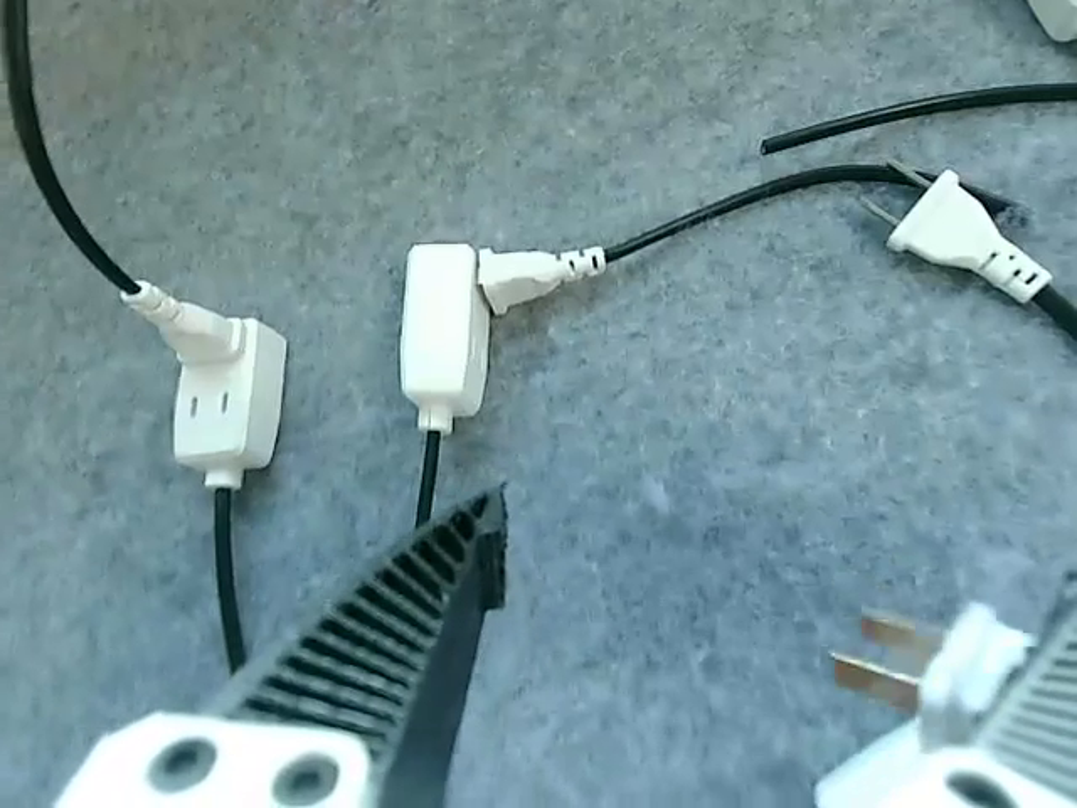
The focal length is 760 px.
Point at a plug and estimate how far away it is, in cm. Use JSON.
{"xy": [446, 315], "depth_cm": 21.1}
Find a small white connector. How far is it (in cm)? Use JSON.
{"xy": [229, 394], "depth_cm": 23.4}
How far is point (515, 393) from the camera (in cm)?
22.2
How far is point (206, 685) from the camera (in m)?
0.238
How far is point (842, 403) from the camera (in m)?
0.193
